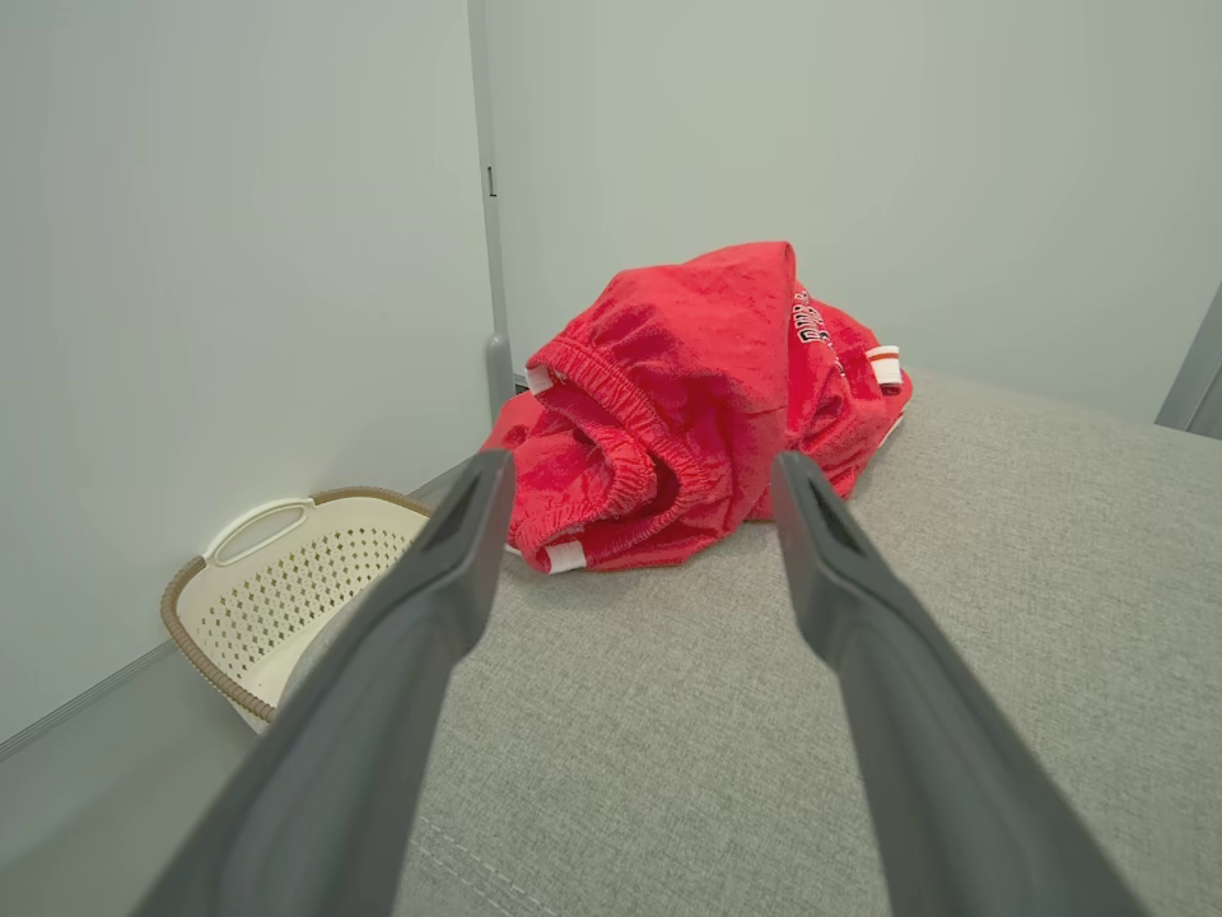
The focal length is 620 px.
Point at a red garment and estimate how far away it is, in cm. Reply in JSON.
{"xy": [705, 373], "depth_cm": 26.2}
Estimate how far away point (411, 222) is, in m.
0.684
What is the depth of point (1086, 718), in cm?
22.7
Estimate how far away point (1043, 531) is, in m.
0.315
